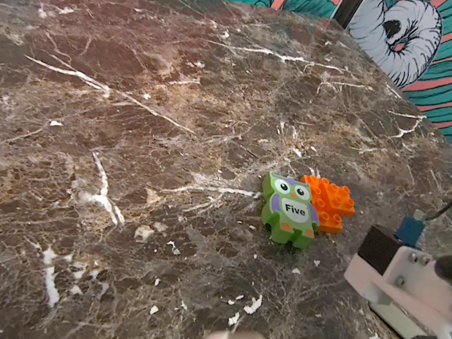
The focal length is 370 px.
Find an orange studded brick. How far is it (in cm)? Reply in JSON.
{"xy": [333, 202], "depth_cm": 38.7}
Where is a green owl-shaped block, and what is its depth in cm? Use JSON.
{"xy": [289, 210], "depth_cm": 35.2}
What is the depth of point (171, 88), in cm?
41.8
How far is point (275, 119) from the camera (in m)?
0.472
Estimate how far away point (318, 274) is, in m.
0.344
